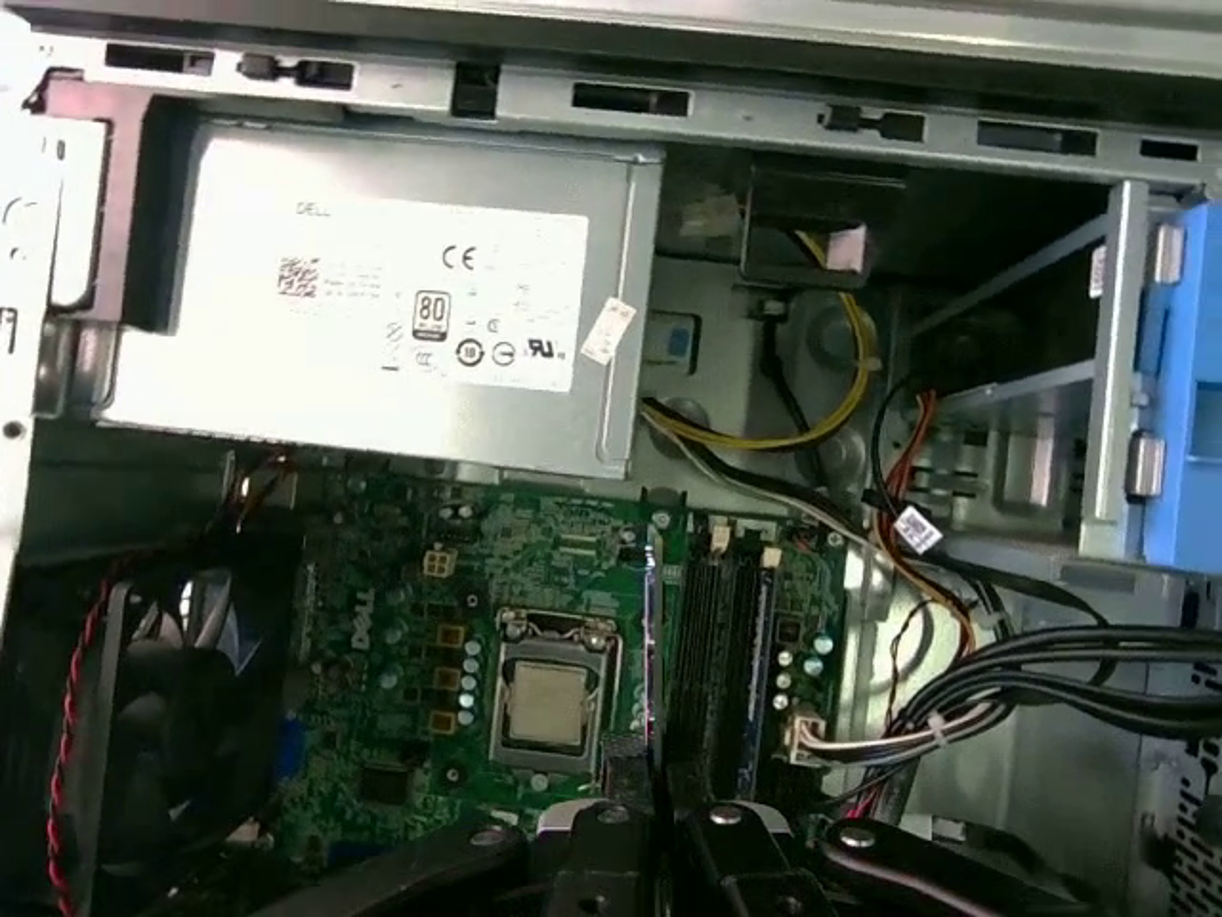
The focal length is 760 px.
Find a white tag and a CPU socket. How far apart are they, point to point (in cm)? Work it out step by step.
White tag: pixel (604, 339), depth ≈ 18.0 cm
CPU socket: pixel (558, 663), depth ≈ 31.6 cm
Difference across the image ≈ 11.4 cm
Depth difference = 31.6 - 18.0 = 13.6 cm
Distance = √(difference across the image² + depth difference²) = √(11.4² + 13.6²) = 17.7 cm
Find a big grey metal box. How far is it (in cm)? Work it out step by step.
Position in the image: (388, 291)
Edge pixels: (178, 262), (643, 314)
Span in pixels = √((643 - 178)² + (314 - 262)²) = 468 px
Actual span ≈ 11.6 cm
Distance = focal length · actual span / span in pixels = 760 · 11.6 / 468 = 18.8 cm
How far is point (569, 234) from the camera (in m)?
0.181
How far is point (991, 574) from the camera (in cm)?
23.9
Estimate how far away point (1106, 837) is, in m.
0.322
